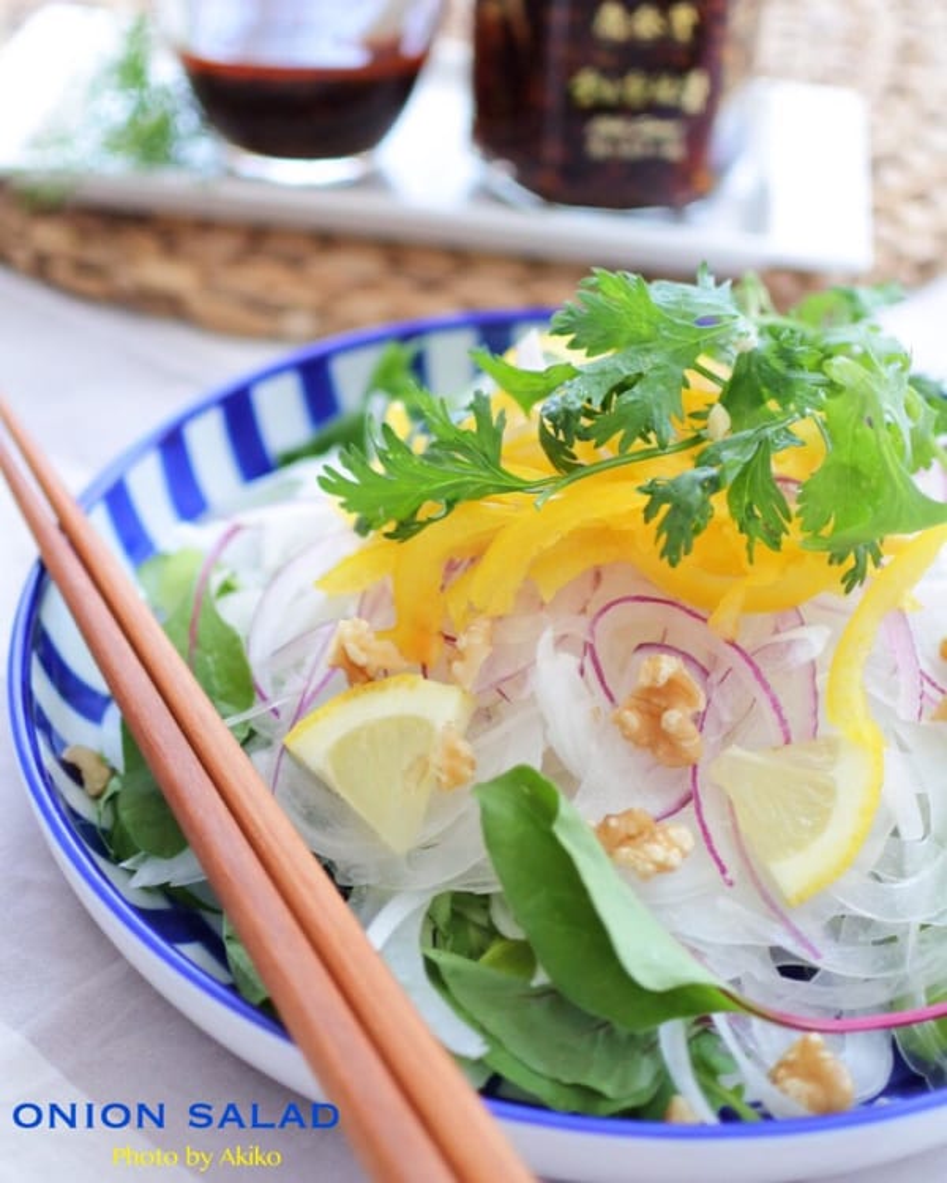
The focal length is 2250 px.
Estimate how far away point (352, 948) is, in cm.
44.0
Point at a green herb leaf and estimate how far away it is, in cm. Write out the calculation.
Location: (654, 421)
Endpoints: (346, 450), (943, 407)
Apparent size = sqrt((943 - 346)**2 + (450 - 407)**2) = 599 px
Physical size ~ 13.5 cm
Distance from the camera = focal length * physical size / apparent size = 2250 * 13.5 / 599 = 50.7 cm
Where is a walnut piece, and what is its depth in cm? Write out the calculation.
Location: (663, 712)
Endpoints: (655, 653), (671, 767)
Apparent size = sqrt((671 - 655)**2 + (767 - 653)**2) = 115 px
Physical size ~ 2.5 cm
Distance from the camera = focal length * physical size / apparent size = 2250 * 2.5 / 115 = 48.9 cm
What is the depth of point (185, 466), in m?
0.650
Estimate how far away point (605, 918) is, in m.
0.452
